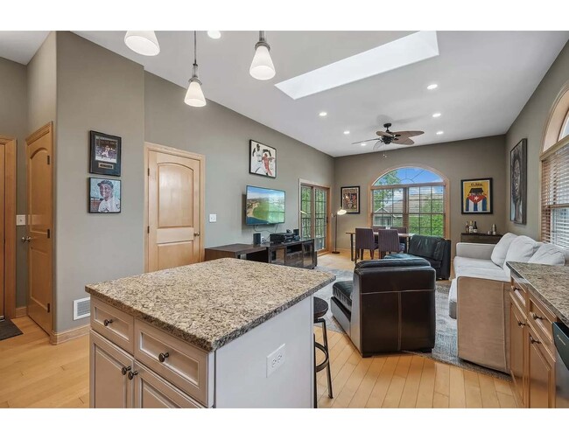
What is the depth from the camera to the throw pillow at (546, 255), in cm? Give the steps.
Edge pixels: (529, 259), (565, 262)
Real span parallel to the image plane ≈ 31.4 cm
Span in pixels = √((565 - 529)² + (262 - 259)²) = 36 px
Focal length ≈ 260 px
Distance = focal length · real span / span in pixels = 260 · 31.4 / 36 = 226.8 cm
